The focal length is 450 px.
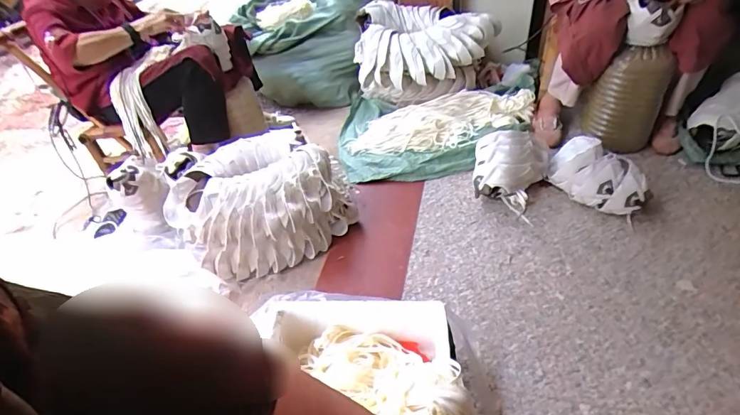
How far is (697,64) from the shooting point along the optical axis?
3.800 feet

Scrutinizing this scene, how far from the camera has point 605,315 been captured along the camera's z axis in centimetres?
96.7

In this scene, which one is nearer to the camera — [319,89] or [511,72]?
[511,72]

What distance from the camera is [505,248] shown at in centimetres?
113.7

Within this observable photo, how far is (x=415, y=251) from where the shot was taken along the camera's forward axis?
1157 millimetres

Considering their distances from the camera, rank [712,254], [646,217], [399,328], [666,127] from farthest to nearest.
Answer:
[666,127], [646,217], [712,254], [399,328]

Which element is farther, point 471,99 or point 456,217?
point 471,99

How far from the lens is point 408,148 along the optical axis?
1.52 metres

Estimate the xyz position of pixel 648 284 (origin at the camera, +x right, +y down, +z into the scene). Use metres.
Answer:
(0.634, 0.176, 1.015)

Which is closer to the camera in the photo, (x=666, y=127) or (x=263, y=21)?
(x=666, y=127)

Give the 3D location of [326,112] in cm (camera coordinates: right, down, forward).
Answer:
(-18.9, -41.6, 195.4)

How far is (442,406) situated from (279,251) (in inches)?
25.10

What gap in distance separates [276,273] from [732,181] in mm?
1265

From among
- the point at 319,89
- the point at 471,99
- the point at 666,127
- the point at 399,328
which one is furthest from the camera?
the point at 319,89

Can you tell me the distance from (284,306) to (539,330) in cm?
54.2

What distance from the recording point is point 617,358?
89.3 cm

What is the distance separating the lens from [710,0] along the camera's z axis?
1.07 m

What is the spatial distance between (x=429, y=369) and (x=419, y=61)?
1026mm

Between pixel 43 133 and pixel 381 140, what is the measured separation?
1.81 metres

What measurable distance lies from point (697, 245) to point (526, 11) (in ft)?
3.69

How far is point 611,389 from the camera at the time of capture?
84.8 centimetres

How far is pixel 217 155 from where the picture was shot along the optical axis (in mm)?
1280

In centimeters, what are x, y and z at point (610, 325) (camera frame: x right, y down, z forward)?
(51.1, 25.0, 94.7)
